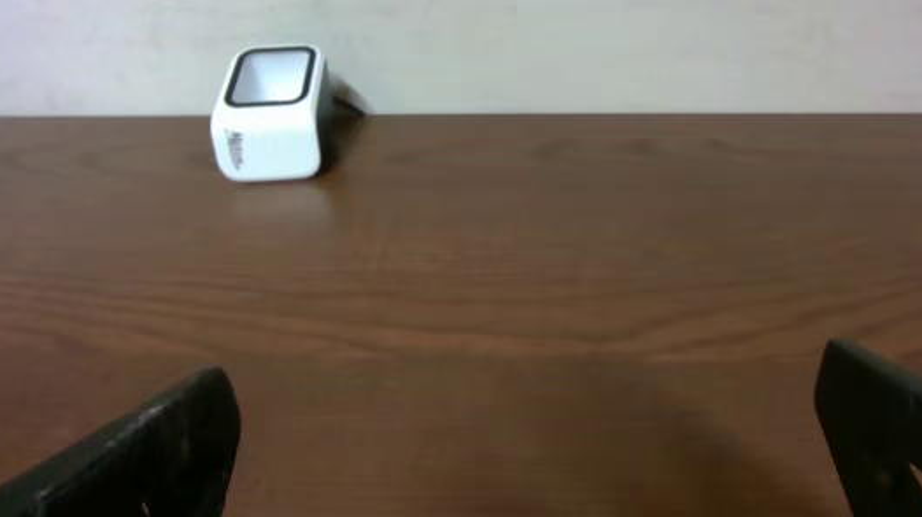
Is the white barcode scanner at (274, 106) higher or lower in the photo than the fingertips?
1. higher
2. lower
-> 1. higher
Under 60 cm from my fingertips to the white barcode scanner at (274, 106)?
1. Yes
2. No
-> 1. Yes
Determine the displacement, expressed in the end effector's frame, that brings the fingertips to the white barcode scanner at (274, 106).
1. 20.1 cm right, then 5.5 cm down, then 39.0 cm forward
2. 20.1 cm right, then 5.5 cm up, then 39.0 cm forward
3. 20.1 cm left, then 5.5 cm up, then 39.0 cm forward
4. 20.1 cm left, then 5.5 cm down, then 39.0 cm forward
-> 4. 20.1 cm left, then 5.5 cm down, then 39.0 cm forward
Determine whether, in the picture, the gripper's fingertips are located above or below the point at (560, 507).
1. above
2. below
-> 1. above
